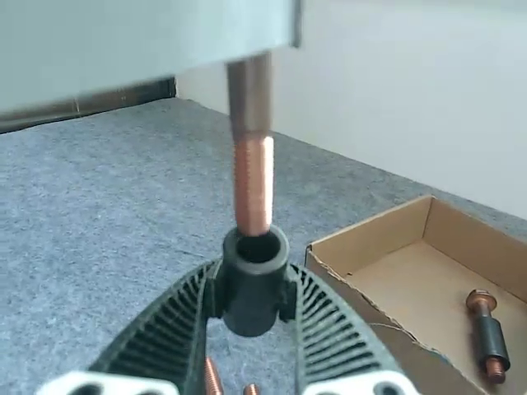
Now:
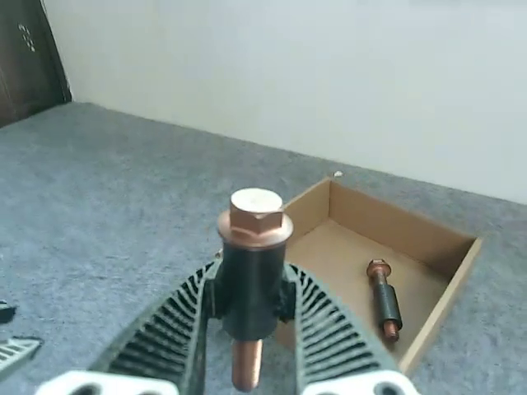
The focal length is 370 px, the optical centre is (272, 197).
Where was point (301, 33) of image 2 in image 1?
[418, 47]
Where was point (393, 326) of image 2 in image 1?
[498, 364]
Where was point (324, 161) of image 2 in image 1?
[417, 184]
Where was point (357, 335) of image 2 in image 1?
on the gripper
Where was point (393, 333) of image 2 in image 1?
[497, 372]
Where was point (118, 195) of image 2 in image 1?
[208, 182]
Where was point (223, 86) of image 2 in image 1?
[323, 96]
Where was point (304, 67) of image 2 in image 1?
[414, 83]
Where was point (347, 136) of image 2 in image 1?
[450, 160]
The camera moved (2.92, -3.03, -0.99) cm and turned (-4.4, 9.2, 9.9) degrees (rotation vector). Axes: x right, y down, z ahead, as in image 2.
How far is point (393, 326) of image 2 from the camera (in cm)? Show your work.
Match in image 1: (498, 364)
Lens distortion: small
With the camera's turn undone = (498, 364) rotated by (4.4, -9.2, -9.9) degrees = (438, 287)
Shift in x = 438 - 393 = 45 px
Pixels from centre = 438 - 272 = 166 px
Depth = (focal length * move right - pixels from centre * move ahead) / shift = (370 * 2.92 - 166 * (-0.99)) / 45 = (1080.4 - (-164.34)) / 45 = 1244.74 / 45 = 27.7 cm
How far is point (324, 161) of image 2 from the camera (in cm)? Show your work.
Match in image 1: (417, 184)
Lens distortion: small
With the camera's turn undone = (417, 184) rotated by (4.4, -9.2, -9.9) degrees = (347, 138)
Shift in x = 347 - 324 = 23 px
Pixels from centre = 347 - 272 = 75 px
Depth = (focal length * move right - pixels from centre * move ahead) / shift = (370 * 2.92 - 75 * (-0.99)) / 23 = (1080.4 - (-74.25)) / 23 = 1154.65 / 23 = 50.2 cm
